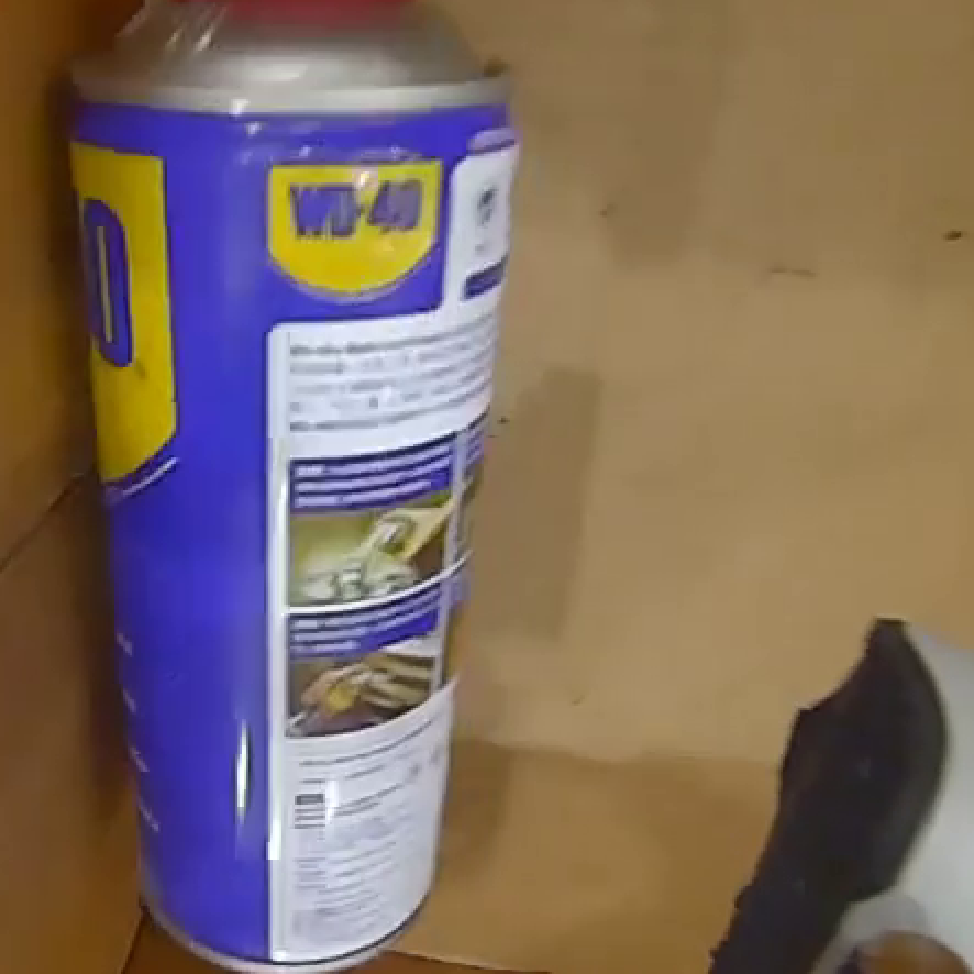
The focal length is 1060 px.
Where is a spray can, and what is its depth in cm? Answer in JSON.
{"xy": [297, 163], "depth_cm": 13.5}
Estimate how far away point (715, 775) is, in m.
0.245
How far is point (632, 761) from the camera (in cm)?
24.6
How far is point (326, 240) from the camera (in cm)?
14.0
